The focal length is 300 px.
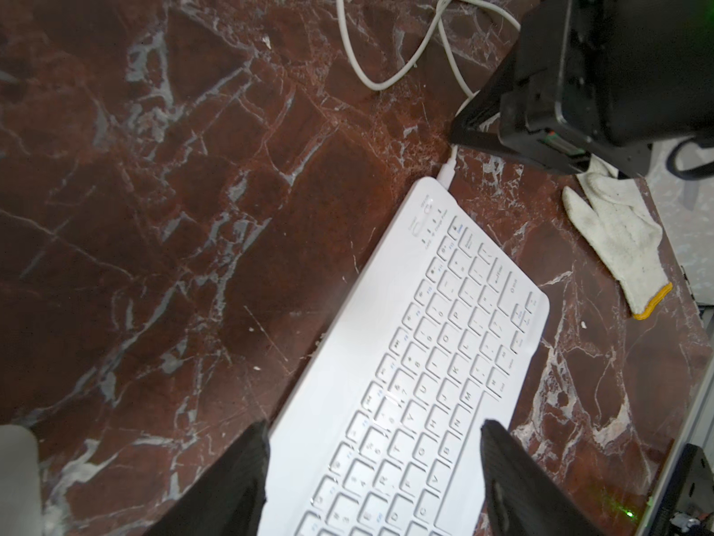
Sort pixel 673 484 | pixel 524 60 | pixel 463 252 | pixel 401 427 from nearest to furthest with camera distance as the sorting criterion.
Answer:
1. pixel 524 60
2. pixel 401 427
3. pixel 463 252
4. pixel 673 484

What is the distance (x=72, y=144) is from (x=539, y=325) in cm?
30.1

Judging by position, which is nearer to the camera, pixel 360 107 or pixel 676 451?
pixel 360 107

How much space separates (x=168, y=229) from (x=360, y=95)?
0.445ft

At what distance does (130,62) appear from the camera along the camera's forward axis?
14.8 centimetres

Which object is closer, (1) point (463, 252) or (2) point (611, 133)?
(2) point (611, 133)

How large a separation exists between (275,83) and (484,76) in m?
0.17

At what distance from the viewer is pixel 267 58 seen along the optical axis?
174 millimetres

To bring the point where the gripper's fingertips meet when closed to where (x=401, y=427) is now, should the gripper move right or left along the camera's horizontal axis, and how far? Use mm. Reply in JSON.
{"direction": "right", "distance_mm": 22}

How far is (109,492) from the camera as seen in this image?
0.13 m

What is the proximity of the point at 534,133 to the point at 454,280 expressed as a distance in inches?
4.04

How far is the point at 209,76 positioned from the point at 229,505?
0.18 meters

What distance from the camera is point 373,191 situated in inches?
7.54

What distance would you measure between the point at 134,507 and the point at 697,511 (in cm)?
49.0

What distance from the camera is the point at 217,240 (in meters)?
0.15

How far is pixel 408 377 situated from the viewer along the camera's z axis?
7.27 inches

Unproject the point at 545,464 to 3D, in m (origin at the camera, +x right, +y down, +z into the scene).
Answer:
(0.147, 0.143, 0.226)

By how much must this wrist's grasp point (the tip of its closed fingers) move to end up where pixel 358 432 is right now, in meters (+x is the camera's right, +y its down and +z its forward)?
(-0.004, 0.037, 0.075)

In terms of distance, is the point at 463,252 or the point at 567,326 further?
the point at 567,326

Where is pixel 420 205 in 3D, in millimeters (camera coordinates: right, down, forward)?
(43, -39, 200)

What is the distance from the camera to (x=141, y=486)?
13.5cm

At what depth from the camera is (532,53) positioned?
117 mm

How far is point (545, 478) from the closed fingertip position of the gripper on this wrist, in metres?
0.05

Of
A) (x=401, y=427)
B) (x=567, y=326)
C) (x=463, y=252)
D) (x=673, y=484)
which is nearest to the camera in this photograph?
(x=401, y=427)

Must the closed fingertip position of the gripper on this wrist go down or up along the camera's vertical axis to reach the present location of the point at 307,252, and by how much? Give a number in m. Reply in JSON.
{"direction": "up", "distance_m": 0.058}

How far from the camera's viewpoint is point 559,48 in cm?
10.8

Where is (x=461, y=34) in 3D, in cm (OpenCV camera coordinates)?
(8.5, -17.5, 23.5)
